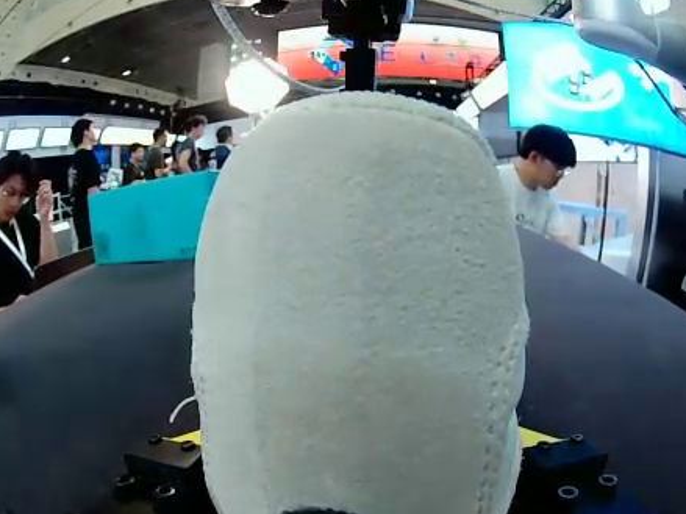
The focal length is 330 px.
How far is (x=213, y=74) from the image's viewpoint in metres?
5.59

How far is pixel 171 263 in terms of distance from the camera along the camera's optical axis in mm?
488

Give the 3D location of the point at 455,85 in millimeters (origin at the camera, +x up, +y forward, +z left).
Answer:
(3460, 5640, -2117)

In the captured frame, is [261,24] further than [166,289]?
Yes

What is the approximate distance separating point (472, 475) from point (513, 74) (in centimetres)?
189.1

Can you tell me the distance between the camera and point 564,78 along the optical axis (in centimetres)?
121.7

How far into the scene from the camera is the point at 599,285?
0.34m

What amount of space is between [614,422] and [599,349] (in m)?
0.10

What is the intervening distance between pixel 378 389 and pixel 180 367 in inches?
7.81

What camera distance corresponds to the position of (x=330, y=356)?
0.04 m

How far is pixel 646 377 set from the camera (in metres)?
0.14

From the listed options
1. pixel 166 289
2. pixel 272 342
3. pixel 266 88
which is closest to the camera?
pixel 272 342

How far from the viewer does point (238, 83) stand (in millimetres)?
4501

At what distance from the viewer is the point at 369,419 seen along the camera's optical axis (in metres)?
0.04

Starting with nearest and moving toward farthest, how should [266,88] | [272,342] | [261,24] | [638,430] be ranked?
[272,342]
[638,430]
[266,88]
[261,24]

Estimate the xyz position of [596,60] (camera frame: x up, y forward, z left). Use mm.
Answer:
(1055, 1070, -1218)

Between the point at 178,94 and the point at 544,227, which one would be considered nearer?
the point at 544,227

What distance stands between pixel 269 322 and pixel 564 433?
158mm

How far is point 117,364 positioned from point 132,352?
19mm

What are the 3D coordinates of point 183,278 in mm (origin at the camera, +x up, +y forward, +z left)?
(-24, 401, 211)

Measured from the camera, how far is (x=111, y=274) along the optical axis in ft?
1.46

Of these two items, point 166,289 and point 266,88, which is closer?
point 166,289

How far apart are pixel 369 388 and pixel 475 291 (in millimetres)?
21
